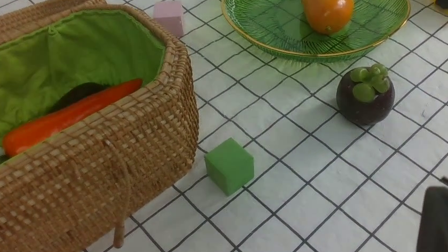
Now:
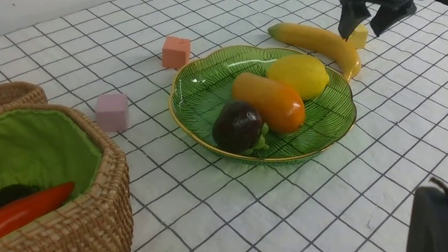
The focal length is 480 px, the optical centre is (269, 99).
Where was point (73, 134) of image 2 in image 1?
[137, 31]
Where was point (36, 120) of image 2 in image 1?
[101, 21]
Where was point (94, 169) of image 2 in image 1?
[159, 60]
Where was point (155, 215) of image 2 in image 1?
[217, 109]
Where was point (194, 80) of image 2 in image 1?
out of view
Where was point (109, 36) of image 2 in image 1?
out of view
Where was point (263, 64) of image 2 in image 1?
out of view
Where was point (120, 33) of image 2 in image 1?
out of view
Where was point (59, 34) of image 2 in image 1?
out of view
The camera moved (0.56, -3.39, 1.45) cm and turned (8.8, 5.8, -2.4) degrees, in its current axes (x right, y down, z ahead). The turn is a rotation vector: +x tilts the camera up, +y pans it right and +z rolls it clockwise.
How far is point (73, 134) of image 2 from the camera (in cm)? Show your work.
Match in image 1: (137, 31)
Lens distortion: small
Without the rotation = (137, 31) rotated by (-8.8, -5.8, 2.4) degrees = (86, 98)
Parallax in y = 98 - 134 = -36 px
Pixels from centre = 98 - 99 = -1 px
Depth = (focal length × move down - pixels from centre × move ahead) / parallax = (480 × (-3.39) - (-1) × 1.45) / (-36) = (-1627.2 - (-1.45)) / (-36) = -1625.75 / (-36) = 45.2 cm
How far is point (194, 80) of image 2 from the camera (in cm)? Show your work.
Match in image 1: out of view, so can't triangulate
Depth by eye ≈ 69.9 cm
